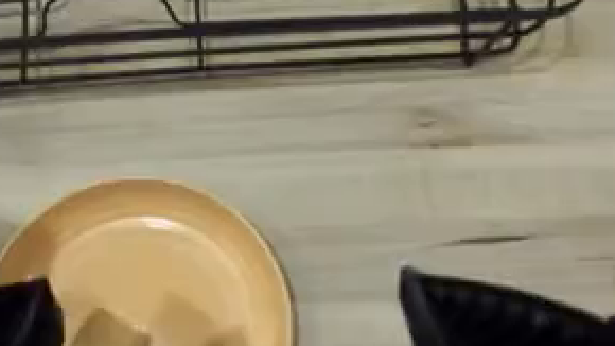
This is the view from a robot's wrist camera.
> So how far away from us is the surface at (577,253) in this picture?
0.474 meters
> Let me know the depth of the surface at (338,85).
0.493 meters
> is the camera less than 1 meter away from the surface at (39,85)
Yep
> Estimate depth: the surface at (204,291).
0.447 meters
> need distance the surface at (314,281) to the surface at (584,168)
0.176 meters
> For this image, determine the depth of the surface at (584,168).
0.489 meters
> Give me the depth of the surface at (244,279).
0.448 meters
